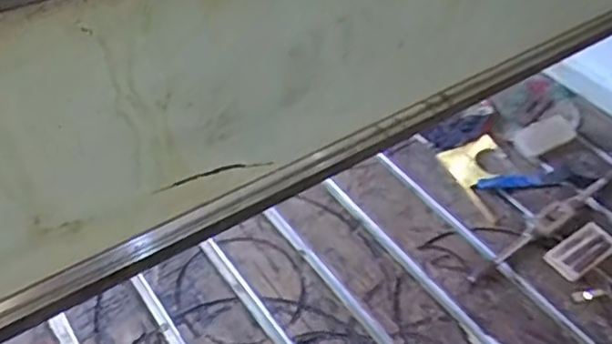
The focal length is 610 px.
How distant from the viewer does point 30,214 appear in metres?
0.331

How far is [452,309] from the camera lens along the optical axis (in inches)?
29.73

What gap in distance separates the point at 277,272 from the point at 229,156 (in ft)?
1.320

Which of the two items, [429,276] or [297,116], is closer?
[297,116]

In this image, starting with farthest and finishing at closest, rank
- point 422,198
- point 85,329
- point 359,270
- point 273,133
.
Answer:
point 422,198 → point 359,270 → point 85,329 → point 273,133

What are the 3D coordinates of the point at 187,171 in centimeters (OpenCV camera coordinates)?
(-7.4, 0.0, 38.5)

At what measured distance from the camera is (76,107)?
309 millimetres

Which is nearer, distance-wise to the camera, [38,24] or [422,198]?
[38,24]

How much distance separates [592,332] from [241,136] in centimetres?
56.4

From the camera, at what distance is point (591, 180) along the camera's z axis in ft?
3.001

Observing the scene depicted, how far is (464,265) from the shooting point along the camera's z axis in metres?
0.794

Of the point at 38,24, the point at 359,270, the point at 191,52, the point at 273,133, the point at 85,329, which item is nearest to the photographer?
the point at 38,24

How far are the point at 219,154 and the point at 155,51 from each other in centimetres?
9.6

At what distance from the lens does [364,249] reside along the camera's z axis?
80.9 centimetres

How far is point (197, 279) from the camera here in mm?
761

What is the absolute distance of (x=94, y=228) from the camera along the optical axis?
0.366 m

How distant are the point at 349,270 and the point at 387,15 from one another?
1.443 ft

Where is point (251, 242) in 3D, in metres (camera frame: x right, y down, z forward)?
(-0.071, 0.092, 0.805)

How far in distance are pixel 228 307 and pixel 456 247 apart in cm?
30.6

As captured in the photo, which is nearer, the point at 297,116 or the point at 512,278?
the point at 297,116

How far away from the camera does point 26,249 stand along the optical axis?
34.0cm

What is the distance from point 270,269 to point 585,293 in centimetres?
39.4

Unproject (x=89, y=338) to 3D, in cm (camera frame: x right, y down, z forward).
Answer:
(-24.6, 18.9, 70.0)
